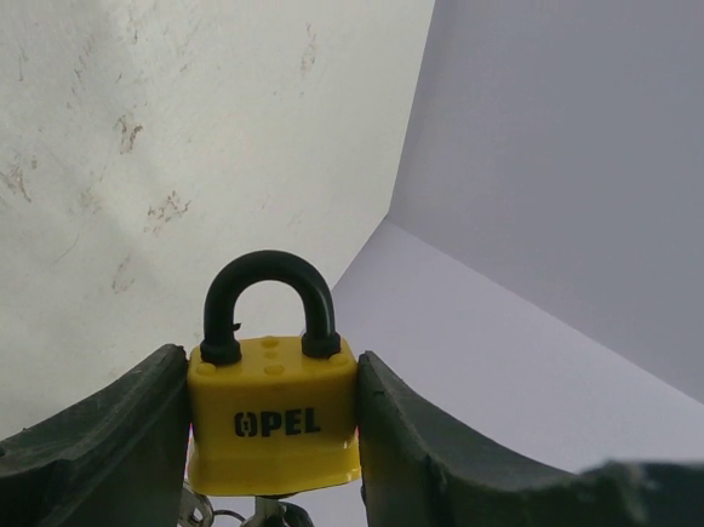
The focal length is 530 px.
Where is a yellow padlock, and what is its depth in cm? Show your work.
Position in the image: (272, 384)
Endpoints: (271, 251), (274, 494)
Size in the image = sqrt((274 - 271)^2 + (494 - 251)^2) = 243 px
Actual size ≈ 6.4 cm
Depth = focal length * actual size / size in the image = 530 * 6.4 / 243 = 14.0 cm
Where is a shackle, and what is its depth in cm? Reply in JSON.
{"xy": [264, 265], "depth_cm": 13.5}
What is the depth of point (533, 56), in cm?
51.9
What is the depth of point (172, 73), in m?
0.245
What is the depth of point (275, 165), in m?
0.399
